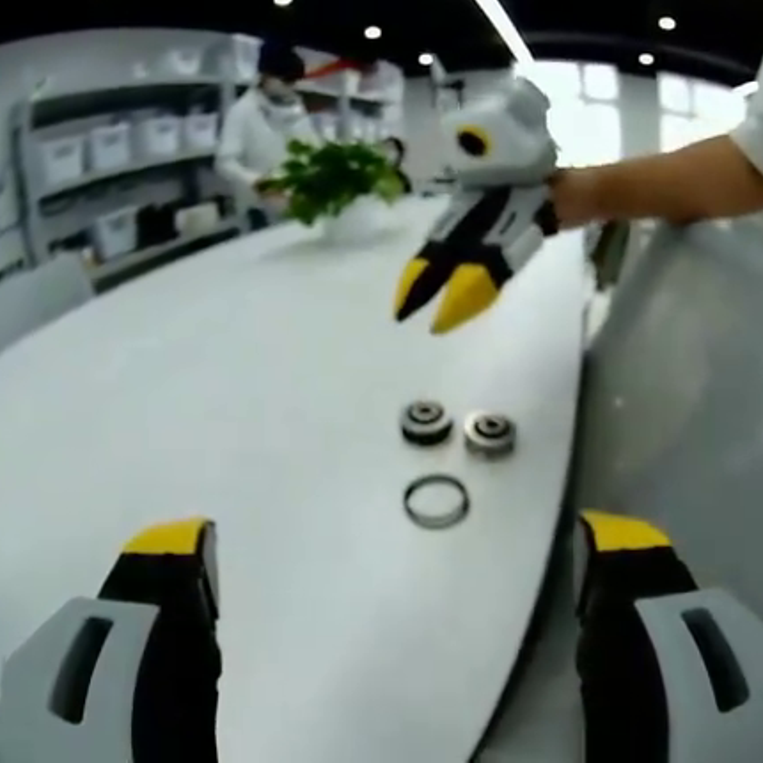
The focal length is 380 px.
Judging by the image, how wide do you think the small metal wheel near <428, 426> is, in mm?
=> I'd put it at 40 mm.
